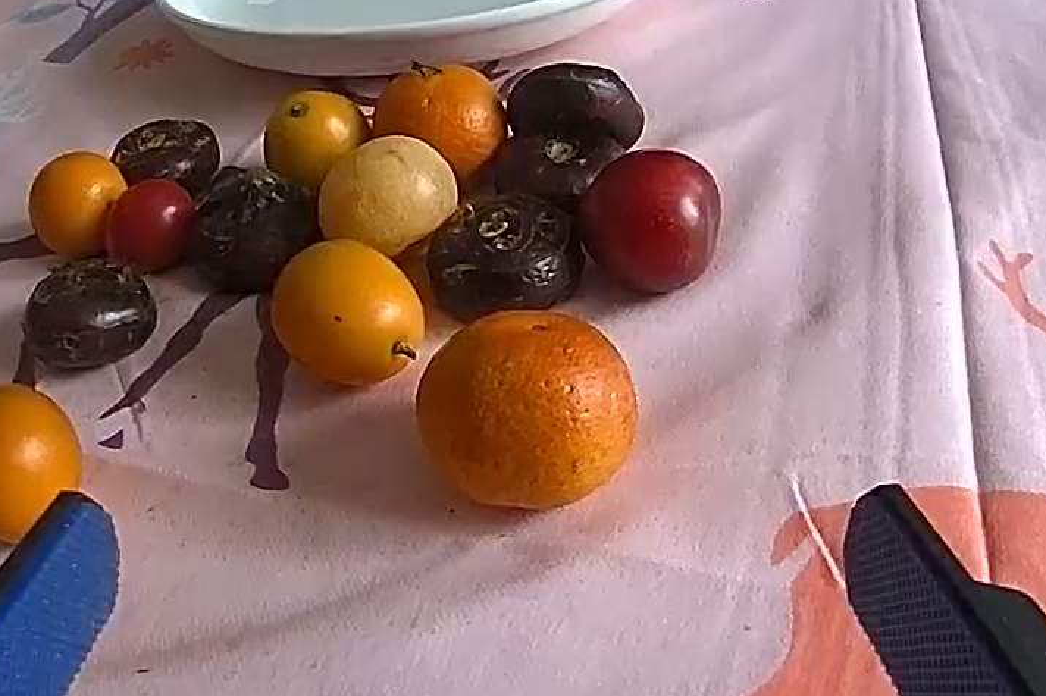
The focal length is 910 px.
[request] To grasp the large orange at (525, 406), what opening width is needed? Reply in plain English.
[reply] About 1.8 in, judging by the image.
[request] The big orange at (451, 107) and the large orange at (525, 406): which one is nearer to the camera? Reply in plain English.
[reply] Going with the large orange.
